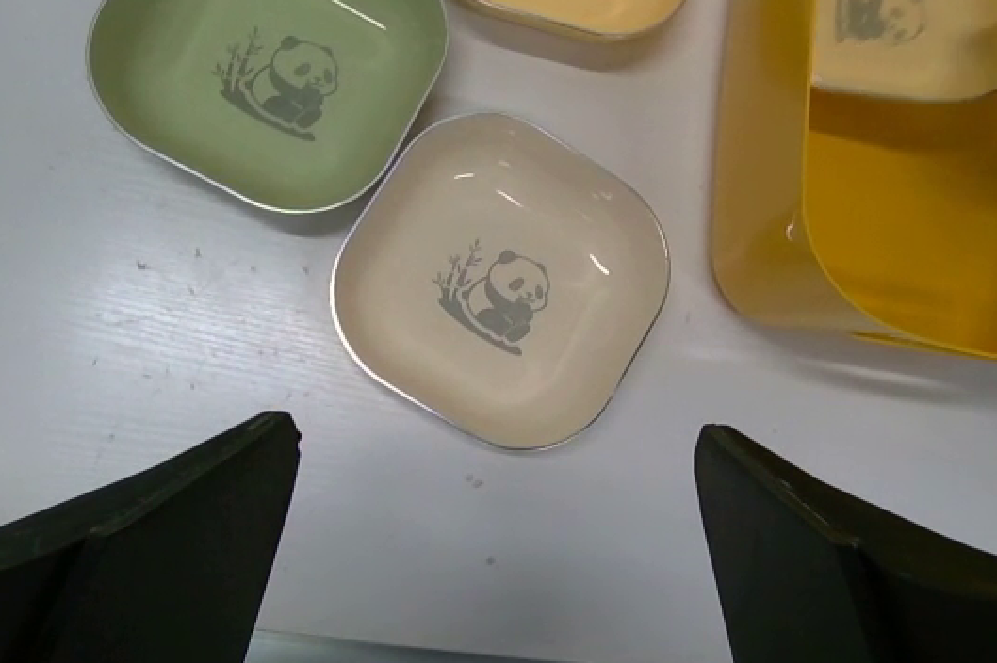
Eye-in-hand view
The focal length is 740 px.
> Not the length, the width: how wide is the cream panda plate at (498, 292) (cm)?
15.4cm
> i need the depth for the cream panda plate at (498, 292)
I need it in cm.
37.8cm
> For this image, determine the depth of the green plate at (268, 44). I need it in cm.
36.6cm
